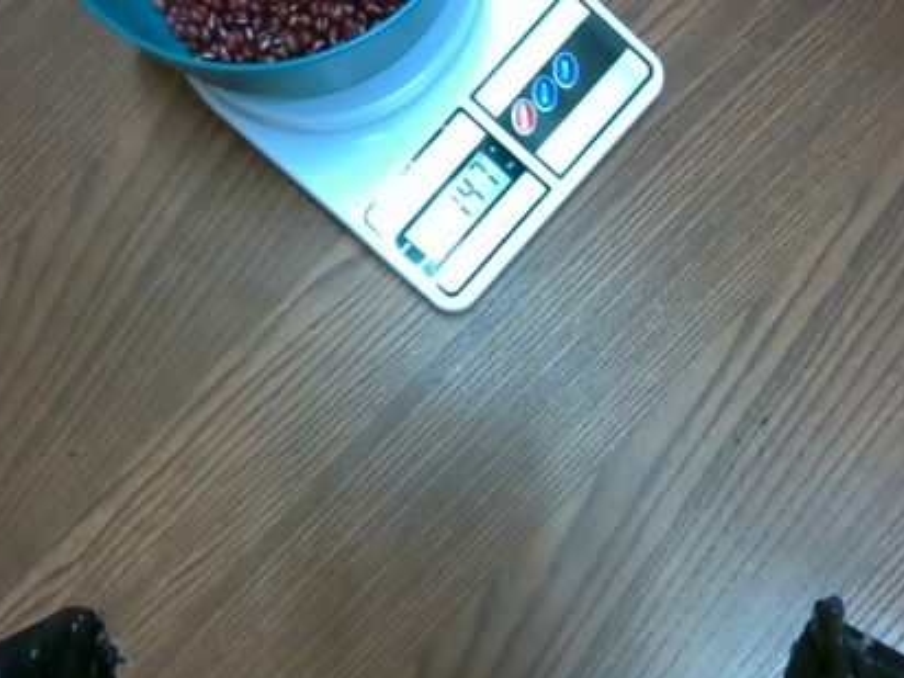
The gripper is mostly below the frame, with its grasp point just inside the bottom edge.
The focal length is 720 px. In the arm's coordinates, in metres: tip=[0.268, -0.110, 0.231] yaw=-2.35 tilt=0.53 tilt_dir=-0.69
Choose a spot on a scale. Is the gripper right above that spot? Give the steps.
Scale: at (444, 154)
Spot straight below the gripper: (482, 505)
Error right in the image ~ -0.017 m
Error up in the image ~ 0.159 m
Image right, in the arm's axes = (cos(yaw), sin(yaw)) = (cos(-2.35), sin(-2.35)) = (-0.703, -0.711)
Image up, in the arm's axes = (-sin(yaw), cos(yaw)) = (0.711, -0.703)
Move = error right * image right + error up * image up = -0.017 * (-0.703, -0.711) + 0.159 * (0.711, -0.703) = (0.125, -0.100) m
New position = tip + move = (0.268, -0.110) + (0.125, -0.100) = (0.393, -0.210) m
Length of the move = sqrt(0.125**2 + (-0.100)**2) = 0.160 m
Lined up (within 0.02 m)? 0.160 >= 0.02, so no
